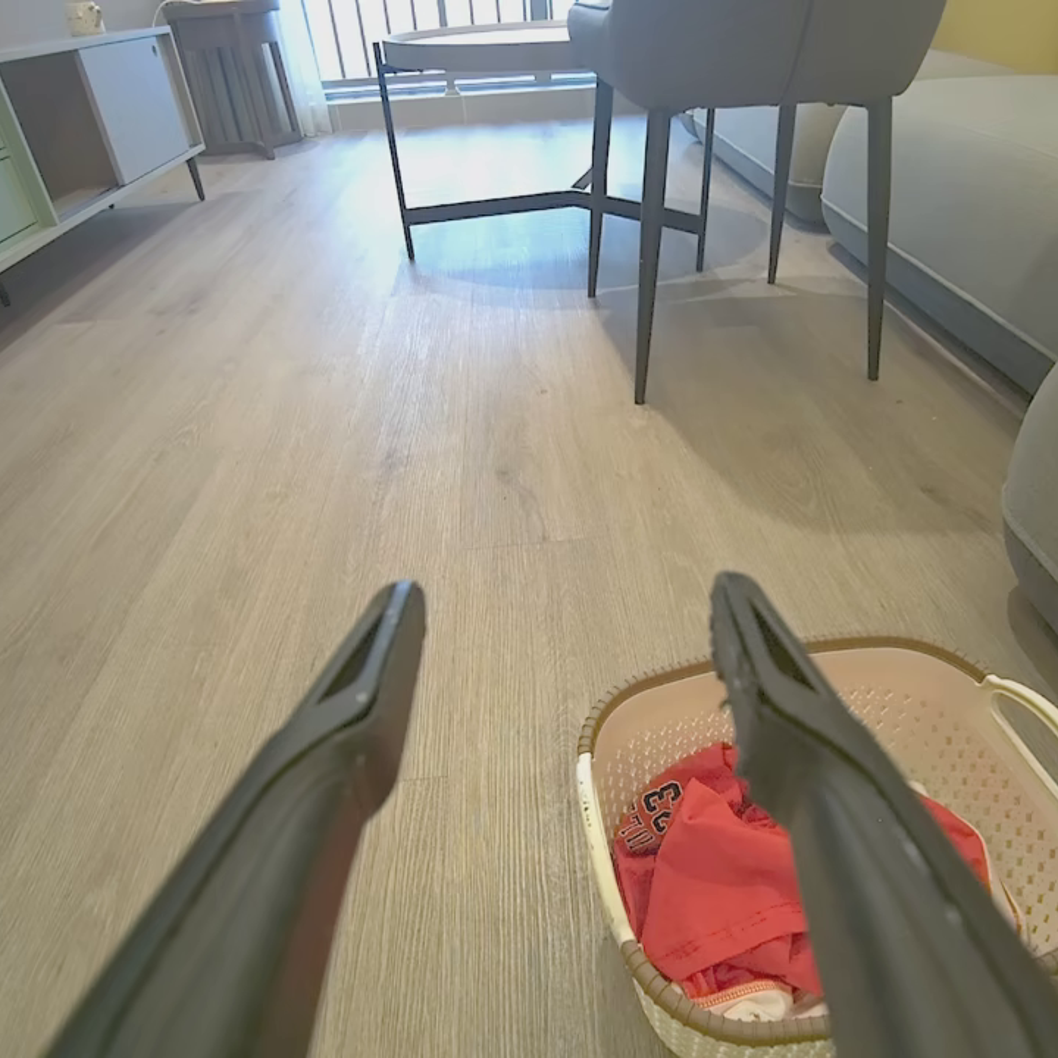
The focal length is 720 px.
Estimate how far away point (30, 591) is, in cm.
83.2
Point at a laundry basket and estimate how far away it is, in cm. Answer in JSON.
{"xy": [926, 700], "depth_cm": 51.7}
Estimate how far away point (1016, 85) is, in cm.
134.6
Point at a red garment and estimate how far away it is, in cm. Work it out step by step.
Pixel: (704, 850)
Edge pixels: (682, 760), (731, 987)
Apparent span = sqrt((731 - 682)**2 + (987 - 760)**2) = 232 px
Actual span ~ 15.3 cm
Depth = focal length * actual span / apparent span = 720 * 15.3 / 232 = 47.5 cm
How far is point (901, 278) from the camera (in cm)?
136.7
